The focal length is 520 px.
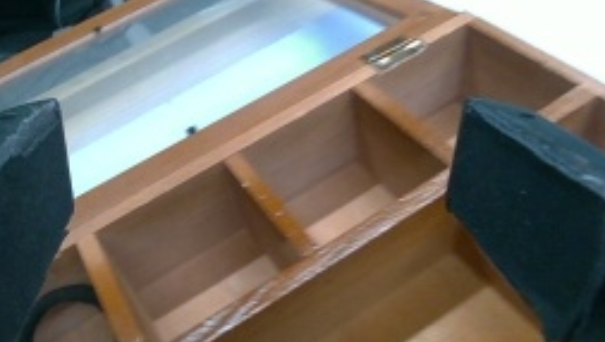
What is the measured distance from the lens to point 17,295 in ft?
0.255

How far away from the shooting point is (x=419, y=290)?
0.710ft

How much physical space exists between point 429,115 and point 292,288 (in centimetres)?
13.5

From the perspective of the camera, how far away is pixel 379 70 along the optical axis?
0.231 metres

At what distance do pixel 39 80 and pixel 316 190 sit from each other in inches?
9.08

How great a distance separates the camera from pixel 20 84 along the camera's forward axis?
35.1 centimetres

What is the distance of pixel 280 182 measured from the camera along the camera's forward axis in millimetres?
237

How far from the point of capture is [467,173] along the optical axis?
4.08 inches

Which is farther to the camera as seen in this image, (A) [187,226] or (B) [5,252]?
(A) [187,226]

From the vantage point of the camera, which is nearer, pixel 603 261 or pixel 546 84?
pixel 603 261

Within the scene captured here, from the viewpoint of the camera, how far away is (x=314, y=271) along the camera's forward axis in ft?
0.565

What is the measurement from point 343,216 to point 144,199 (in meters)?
0.092

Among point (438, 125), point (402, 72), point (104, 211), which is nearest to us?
point (104, 211)

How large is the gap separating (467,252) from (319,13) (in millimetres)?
168

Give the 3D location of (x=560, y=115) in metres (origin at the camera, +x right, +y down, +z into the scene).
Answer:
(0.094, -0.020, 0.203)

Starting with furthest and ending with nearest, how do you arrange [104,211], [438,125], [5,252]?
[438,125], [104,211], [5,252]

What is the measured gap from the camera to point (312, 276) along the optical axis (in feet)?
0.564

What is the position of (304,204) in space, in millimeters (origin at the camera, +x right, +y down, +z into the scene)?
(0, 16, 247)

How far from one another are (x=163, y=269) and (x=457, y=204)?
6.01 inches

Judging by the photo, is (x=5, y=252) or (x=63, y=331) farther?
(x=63, y=331)

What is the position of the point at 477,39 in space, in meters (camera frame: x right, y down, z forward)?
(0.077, -0.059, 0.243)

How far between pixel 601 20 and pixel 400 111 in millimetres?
161

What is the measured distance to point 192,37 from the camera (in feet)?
1.144
